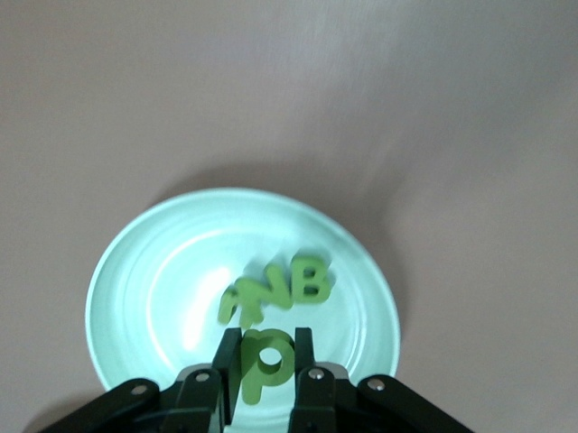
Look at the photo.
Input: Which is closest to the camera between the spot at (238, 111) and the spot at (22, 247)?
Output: the spot at (238, 111)
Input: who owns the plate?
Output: Can't tell from the photo.
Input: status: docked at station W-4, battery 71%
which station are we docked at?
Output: Station W-4.
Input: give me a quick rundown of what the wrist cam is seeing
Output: A pale mint or turquoise plate sits on a plain grey surface with some green letter-shaped pieces on it. The black gripper comes in from the bottom edge, with its two fingers around one of the pieces.
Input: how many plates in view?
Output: Just one.
